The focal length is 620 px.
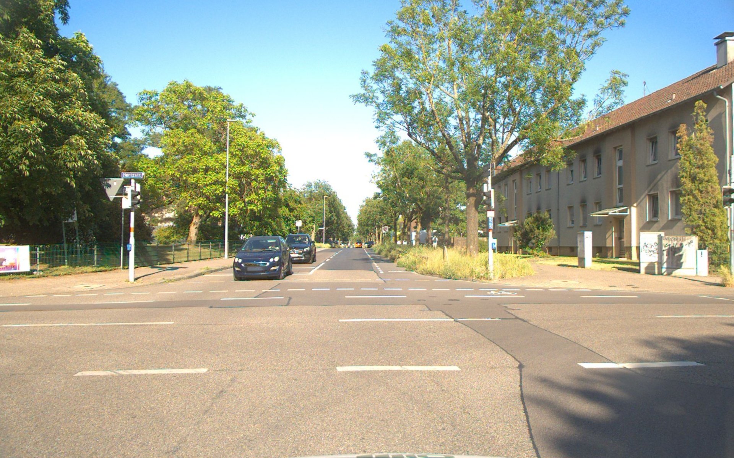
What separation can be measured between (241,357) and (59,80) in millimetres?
15210

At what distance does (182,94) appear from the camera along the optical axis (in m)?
42.9

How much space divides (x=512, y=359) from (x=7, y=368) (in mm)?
6028

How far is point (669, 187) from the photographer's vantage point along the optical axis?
30.1 metres

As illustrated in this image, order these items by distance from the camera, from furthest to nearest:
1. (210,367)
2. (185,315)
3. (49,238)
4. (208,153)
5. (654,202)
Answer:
(208,153) → (654,202) → (49,238) → (185,315) → (210,367)

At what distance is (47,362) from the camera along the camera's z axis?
7472 mm

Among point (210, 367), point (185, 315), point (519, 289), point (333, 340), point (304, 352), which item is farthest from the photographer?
point (519, 289)

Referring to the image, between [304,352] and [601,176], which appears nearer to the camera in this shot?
[304,352]

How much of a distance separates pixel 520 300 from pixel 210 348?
316 inches

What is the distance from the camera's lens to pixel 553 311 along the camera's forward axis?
39.7ft

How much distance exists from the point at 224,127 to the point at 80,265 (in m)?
23.6

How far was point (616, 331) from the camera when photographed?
961cm

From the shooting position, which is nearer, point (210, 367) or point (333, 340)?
point (210, 367)

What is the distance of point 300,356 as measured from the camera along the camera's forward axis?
783 centimetres

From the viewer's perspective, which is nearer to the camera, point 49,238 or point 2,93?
point 2,93

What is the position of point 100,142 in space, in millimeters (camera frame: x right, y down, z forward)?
(-9437, -2743, 21402)

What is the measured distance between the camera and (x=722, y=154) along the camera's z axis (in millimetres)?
26138

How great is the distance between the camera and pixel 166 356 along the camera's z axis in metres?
7.76

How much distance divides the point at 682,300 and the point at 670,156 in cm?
1801

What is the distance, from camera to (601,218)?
124ft

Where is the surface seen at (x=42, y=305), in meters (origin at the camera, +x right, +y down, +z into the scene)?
(-7.52, 1.75, 14.03)

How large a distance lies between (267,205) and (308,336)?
34847mm

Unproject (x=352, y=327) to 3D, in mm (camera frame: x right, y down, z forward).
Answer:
(-330, 1585, 10064)
